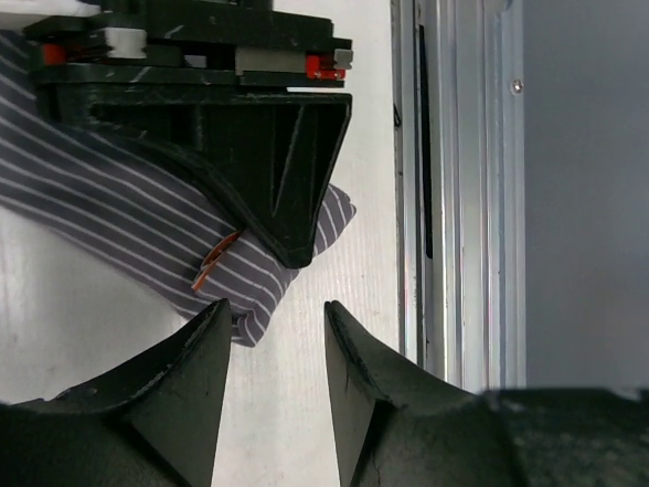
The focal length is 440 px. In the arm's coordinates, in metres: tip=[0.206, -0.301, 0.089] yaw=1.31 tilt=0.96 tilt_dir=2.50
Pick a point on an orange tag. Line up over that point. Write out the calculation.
Orange tag: at (211, 260)
Spot straight below the gripper: (231, 295)
Offset right in the picture ~ -0.006 m
Offset up in the picture ~ 0.015 m
Picture right, in the arm's axes = (cos(yaw), sin(yaw)) = (cos(1.31), sin(1.31)) = (0.258, 0.966)
Picture up, in the arm's axes = (-sin(yaw), cos(yaw)) = (-0.966, 0.258)
Move = offset right * picture right + offset up * picture up = -0.006 * (0.258, 0.966) + 0.015 * (-0.966, 0.258) = (-0.016, -0.002) m
Target = tip + move = (0.206, -0.301) + (-0.016, -0.002) = (0.190, -0.303) m
Distance to move = sqrt((-0.016)**2 + (-0.002)**2) = 0.016 m
Lined up before moving (within 0.02 m)? 0.016 < 0.02, so yes
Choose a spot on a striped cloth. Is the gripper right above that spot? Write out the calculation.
Striped cloth: at (100, 190)
Spot straight below the gripper: (231, 295)
Offset right in the picture ~ -0.052 m
Offset up in the picture ~ 0.045 m
Picture right, in the arm's axes = (cos(yaw), sin(yaw)) = (cos(1.31), sin(1.31)) = (0.258, 0.966)
Picture up, in the arm's axes = (-sin(yaw), cos(yaw)) = (-0.966, 0.258)
Move = offset right * picture right + offset up * picture up = -0.052 * (0.258, 0.966) + 0.045 * (-0.966, 0.258) = (-0.057, -0.039) m
Target = tip + move = (0.206, -0.301) + (-0.057, -0.039) = (0.149, -0.340) m
Distance to move = sqrt((-0.057)**2 + (-0.039)**2) = 0.069 m
Lined up (within 0.02 m)? 0.069 >= 0.02, so no
